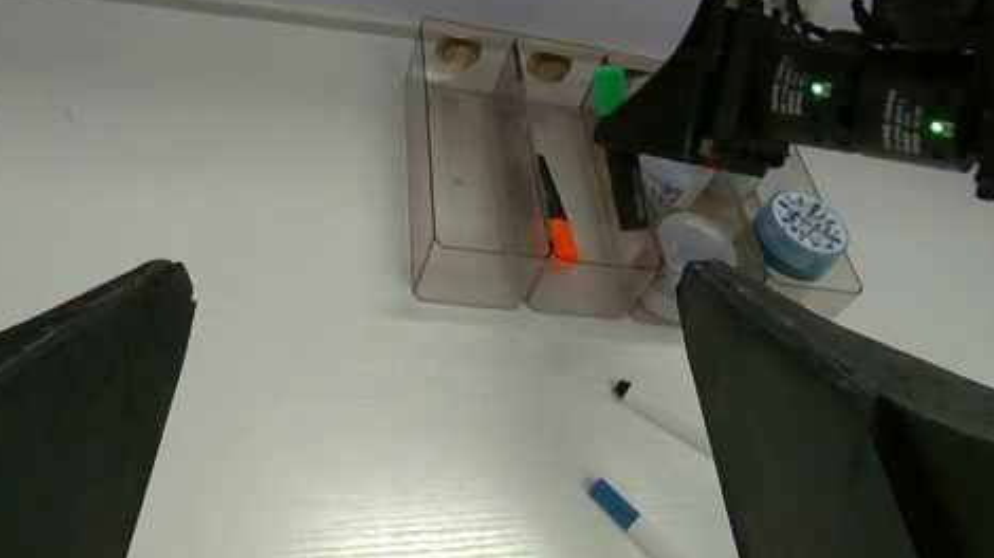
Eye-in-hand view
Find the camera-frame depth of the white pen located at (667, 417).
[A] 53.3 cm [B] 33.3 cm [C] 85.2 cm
A
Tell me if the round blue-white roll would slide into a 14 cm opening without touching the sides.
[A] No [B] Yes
B
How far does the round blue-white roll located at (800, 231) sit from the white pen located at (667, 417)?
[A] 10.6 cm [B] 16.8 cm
B
